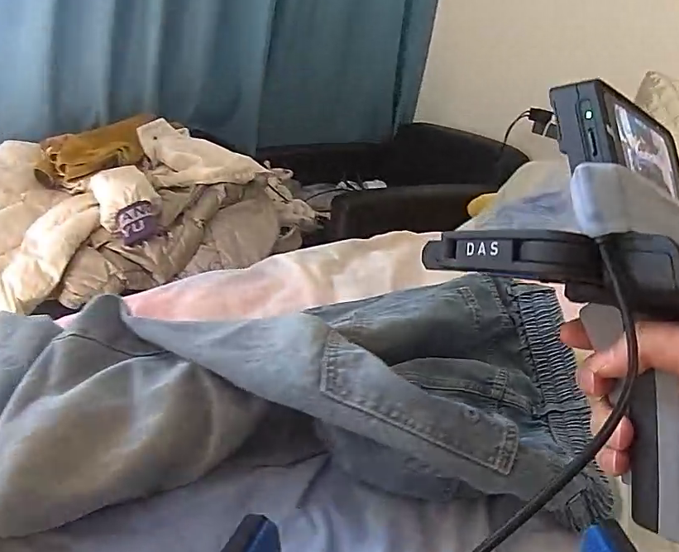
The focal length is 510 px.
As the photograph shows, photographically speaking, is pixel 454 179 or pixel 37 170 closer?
pixel 37 170

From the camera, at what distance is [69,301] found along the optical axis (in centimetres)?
96.4

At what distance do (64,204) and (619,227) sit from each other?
112.6 centimetres

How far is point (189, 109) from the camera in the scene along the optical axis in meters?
1.501

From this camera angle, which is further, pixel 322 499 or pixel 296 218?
pixel 296 218

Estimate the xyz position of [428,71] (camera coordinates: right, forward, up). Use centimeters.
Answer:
(31.7, 188.8, 82.7)

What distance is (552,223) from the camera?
950mm

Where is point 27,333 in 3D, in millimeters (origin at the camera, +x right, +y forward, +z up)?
(-349, 486, -41)

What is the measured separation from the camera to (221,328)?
396mm

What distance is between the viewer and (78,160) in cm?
101.1

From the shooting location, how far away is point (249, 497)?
36.5cm

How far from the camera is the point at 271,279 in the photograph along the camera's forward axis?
0.670m

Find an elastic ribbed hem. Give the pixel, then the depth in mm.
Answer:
[556,366], 489 mm

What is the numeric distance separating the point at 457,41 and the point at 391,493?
1778mm

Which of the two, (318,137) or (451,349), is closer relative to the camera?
(451,349)

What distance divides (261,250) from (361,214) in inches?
9.51

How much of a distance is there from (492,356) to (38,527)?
0.467 metres

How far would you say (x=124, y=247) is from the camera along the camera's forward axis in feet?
3.313
